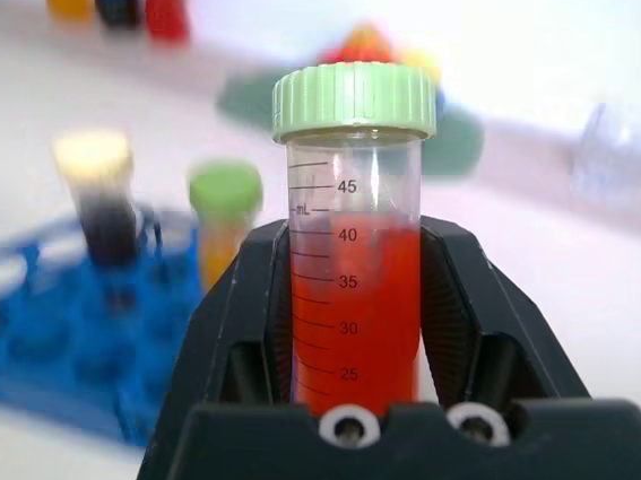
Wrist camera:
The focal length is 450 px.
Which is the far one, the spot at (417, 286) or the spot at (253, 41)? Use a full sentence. Of the spot at (417, 286) and the spot at (253, 41), the one farther from the camera is the spot at (253, 41).
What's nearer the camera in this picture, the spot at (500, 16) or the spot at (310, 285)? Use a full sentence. Between the spot at (500, 16) and the spot at (310, 285), the one that comes first in depth is the spot at (310, 285).
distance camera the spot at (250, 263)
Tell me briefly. The spot at (250, 263) is at a depth of 8.4 centimetres.
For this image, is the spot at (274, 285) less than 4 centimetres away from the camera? nope
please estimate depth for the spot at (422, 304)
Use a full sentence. The camera sees the spot at (422, 304) at a depth of 9.7 centimetres.
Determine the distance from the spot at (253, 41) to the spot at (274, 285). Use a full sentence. The segment joining the spot at (253, 41) and the spot at (274, 285) has a length of 70.7 centimetres.
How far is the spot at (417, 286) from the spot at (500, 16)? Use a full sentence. As the crow flies, the spot at (417, 286) to the spot at (500, 16) is 58.8 centimetres.
